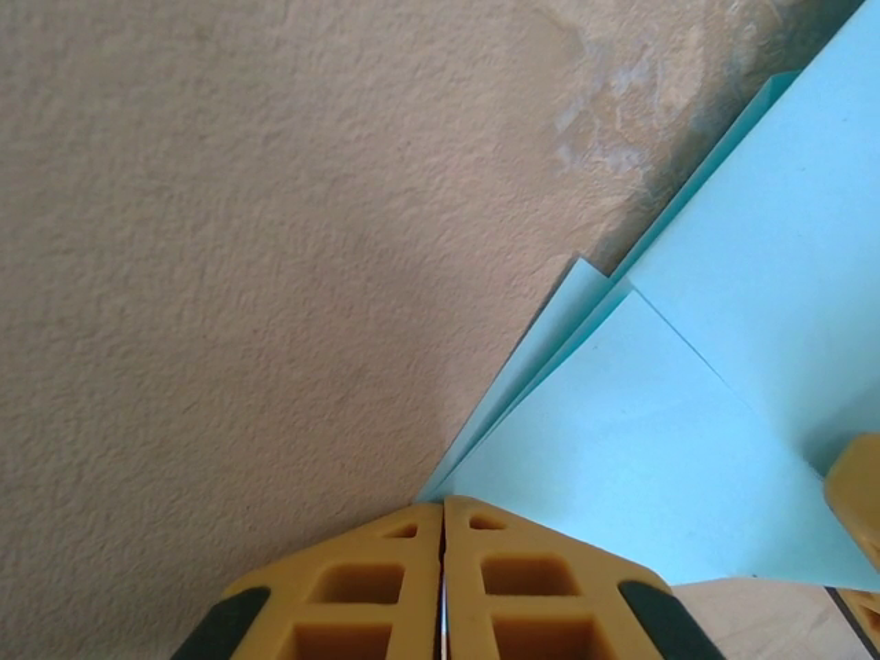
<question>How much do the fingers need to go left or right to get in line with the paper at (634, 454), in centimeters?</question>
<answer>Right by 3.9 cm.</answer>
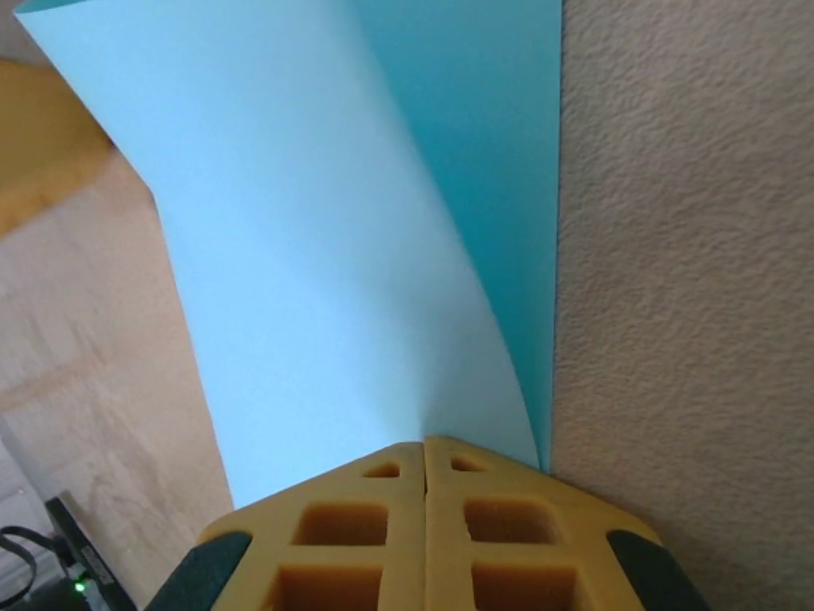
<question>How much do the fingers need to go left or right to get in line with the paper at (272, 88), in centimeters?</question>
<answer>Left by 2.4 cm.</answer>
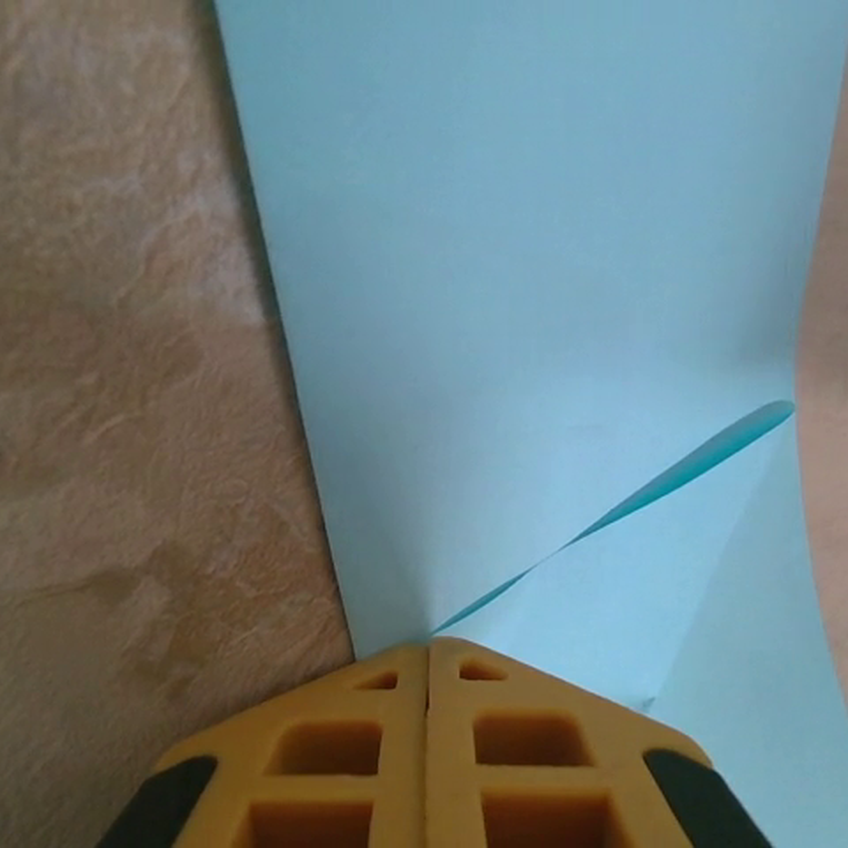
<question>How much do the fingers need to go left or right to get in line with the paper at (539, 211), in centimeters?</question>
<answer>Right by 1.3 cm.</answer>
